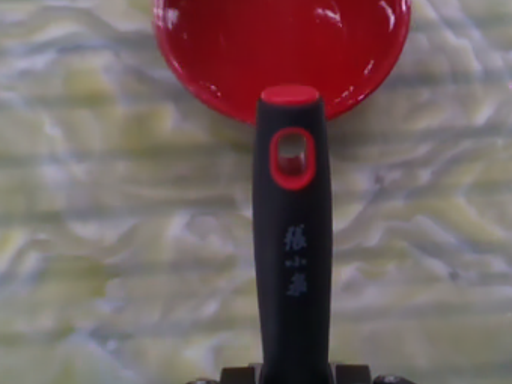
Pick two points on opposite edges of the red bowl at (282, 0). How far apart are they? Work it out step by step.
Real span: about 16.0 cm
Edge pixels: (154, 23), (408, 23)
Span in pixels = 408 - 154 = 254 px
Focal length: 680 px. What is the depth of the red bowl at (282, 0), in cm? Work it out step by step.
Depth = focal length * real span / span in pixels = 680 * 16.0 / 254 = 42.8 cm
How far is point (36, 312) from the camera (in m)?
0.45
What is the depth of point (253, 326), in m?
0.45
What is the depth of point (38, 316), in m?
0.45
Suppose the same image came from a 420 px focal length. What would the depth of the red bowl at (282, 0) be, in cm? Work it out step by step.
Depth = focal length * real span / span in pixels = 420 * 16.0 / 254 = 26.5 cm
